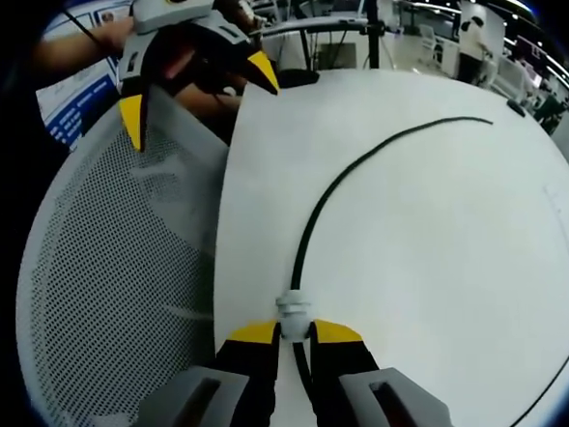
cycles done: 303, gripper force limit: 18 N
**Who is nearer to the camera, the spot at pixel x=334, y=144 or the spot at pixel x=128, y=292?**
spot at pixel x=128, y=292

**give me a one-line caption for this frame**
A yellow-tipped gripper holds a white fitting on a black cable over a white table.

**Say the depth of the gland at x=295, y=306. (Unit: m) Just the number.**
0.112

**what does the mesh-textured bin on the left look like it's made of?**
Grey plastic, by the look of it.

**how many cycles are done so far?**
303 cycles are done so far.

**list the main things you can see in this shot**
Two grippers with yellow tips, a white fitting on a black cable, a white table, a grey mesh-textured bin, and people and equipment in the background.

